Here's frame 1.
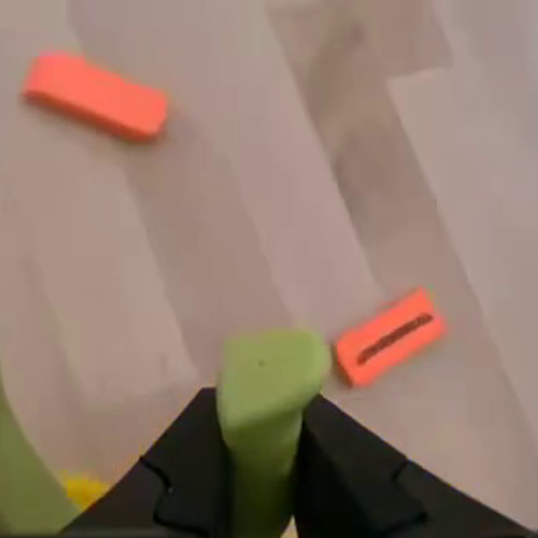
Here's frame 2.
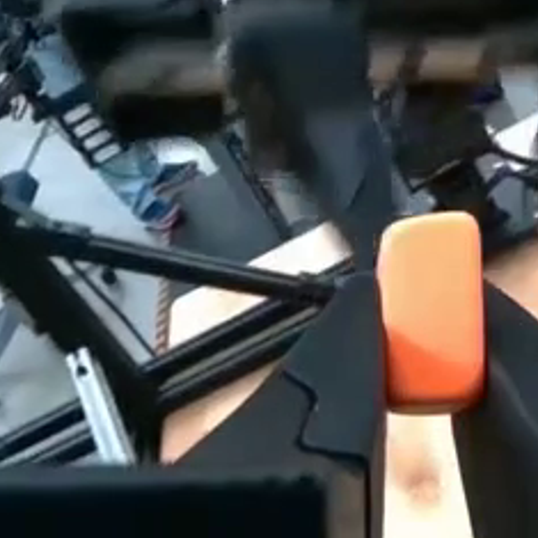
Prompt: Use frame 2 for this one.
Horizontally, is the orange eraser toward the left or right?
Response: Right

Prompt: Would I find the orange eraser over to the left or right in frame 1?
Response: Left

